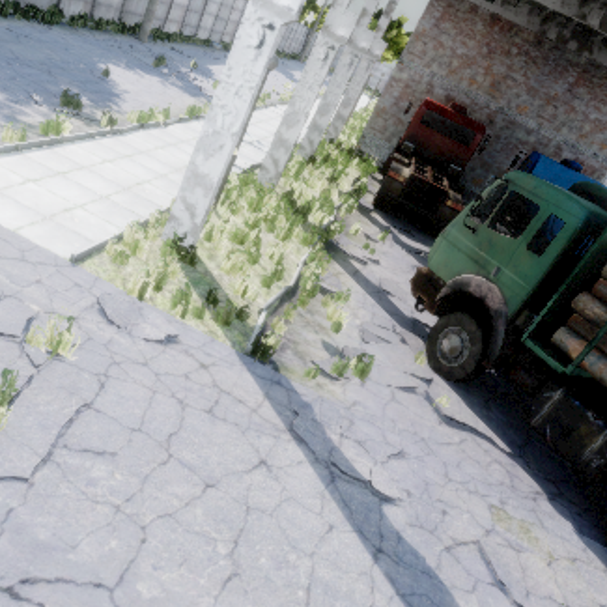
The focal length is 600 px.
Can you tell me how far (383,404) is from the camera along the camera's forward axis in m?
9.45

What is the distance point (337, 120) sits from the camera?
2925 centimetres

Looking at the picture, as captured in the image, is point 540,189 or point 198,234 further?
point 198,234

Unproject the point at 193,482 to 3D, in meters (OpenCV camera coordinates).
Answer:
(-1.17, 1.89, 6.03)

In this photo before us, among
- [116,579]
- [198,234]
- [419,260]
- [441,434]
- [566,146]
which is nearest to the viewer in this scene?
[116,579]

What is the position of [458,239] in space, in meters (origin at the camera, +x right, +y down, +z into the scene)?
(2.77, -1.11, 11.42)

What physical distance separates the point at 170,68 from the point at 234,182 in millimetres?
15722

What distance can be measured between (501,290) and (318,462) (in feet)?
16.2

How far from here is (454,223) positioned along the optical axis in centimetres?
1156

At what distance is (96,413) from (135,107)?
15.1 metres

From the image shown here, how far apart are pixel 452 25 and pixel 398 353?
70.8ft

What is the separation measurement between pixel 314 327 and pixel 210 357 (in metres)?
2.90

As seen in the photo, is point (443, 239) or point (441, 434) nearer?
point (441, 434)

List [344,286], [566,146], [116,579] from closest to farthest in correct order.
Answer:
[116,579] < [344,286] < [566,146]

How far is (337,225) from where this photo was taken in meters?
16.5

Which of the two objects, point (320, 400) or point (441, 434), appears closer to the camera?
point (320, 400)

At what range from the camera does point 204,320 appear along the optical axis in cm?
913

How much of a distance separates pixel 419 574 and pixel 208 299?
523 cm

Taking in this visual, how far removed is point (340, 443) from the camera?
313 inches

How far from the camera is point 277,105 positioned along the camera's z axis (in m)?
33.3

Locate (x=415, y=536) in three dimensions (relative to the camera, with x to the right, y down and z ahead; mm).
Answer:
(1285, 2755, 6973)

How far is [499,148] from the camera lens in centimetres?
2924

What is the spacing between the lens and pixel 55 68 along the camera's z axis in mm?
18809
